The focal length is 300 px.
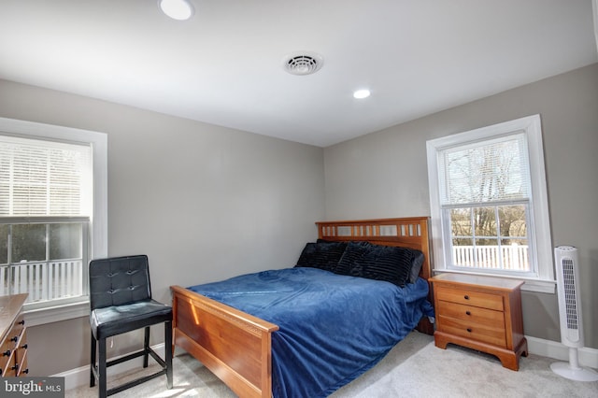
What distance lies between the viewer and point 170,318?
2.30 m

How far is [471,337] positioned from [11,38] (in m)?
4.01

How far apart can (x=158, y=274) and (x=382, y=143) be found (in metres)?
2.98

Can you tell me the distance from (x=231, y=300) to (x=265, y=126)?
208 centimetres

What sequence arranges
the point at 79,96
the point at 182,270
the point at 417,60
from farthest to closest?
the point at 182,270 → the point at 79,96 → the point at 417,60

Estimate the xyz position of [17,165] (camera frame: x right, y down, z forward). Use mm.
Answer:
(-2180, -257, 2332)

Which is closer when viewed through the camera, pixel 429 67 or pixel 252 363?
pixel 252 363

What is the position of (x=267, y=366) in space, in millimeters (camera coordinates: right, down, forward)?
(-180, 963, 1729)

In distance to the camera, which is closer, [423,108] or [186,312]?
[186,312]

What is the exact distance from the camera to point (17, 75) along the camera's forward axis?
7.35 ft

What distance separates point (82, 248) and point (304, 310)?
1.98 metres

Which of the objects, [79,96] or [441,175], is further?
[441,175]

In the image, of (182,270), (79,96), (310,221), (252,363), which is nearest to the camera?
(252,363)

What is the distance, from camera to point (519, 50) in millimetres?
2154

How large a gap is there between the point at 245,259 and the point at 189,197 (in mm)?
993

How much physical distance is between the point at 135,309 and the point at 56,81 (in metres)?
1.88

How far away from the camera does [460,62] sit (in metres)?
2.26

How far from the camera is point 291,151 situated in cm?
426

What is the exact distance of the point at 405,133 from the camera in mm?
3629

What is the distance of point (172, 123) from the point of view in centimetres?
313

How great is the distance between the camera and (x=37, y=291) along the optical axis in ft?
7.74

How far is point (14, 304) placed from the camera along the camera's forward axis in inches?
72.4

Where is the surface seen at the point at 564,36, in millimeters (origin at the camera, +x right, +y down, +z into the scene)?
(1771, -1080, 2008)
